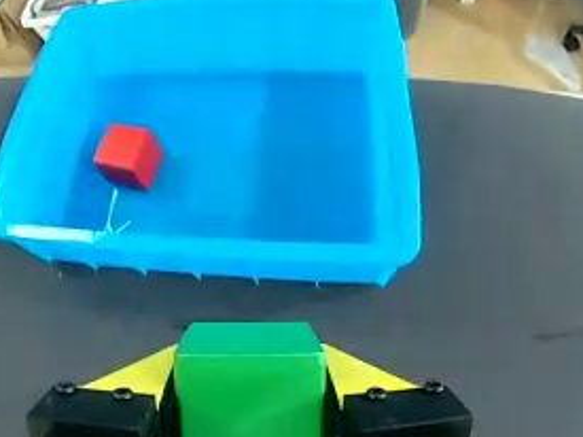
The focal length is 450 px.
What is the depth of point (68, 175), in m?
0.291
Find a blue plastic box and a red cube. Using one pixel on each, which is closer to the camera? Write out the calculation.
Blue plastic box: at (268, 96), depth ≈ 30.3 cm
Red cube: at (128, 155), depth ≈ 26.1 cm
Compare the depths: 26.1 < 30.3
Closer: red cube
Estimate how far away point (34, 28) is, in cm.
129.9
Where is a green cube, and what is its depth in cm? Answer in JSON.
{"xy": [249, 382], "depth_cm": 9.1}
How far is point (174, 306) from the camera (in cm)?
24.9
